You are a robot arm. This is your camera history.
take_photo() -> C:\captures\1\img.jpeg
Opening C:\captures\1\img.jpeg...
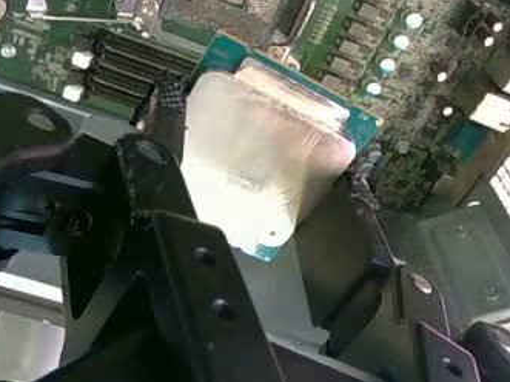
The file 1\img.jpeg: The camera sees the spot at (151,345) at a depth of seventy-seven millimetres.
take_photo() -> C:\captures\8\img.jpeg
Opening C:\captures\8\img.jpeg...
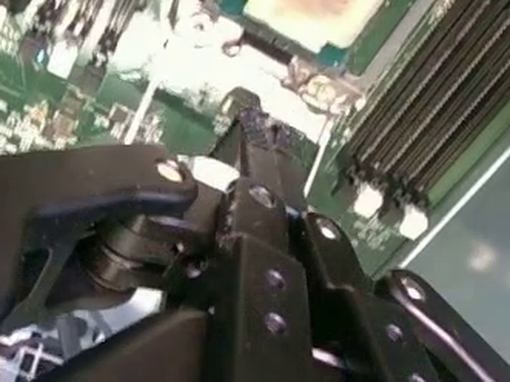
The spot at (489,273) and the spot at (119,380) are one hundred sixty-four millimetres apart.
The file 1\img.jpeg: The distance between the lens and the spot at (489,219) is three hundred twenty-four millimetres.
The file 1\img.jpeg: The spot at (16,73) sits three hundred twenty-eight millimetres from the camera.
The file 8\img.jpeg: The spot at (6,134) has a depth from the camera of two hundred eighteen millimetres.
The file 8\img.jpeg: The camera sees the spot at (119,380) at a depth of sixty-eight millimetres.
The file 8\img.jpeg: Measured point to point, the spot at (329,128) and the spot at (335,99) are fourteen millimetres apart.
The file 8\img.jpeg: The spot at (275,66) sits two hundred millimetres from the camera.
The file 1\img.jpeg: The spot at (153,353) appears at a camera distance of seventy-six millimetres.
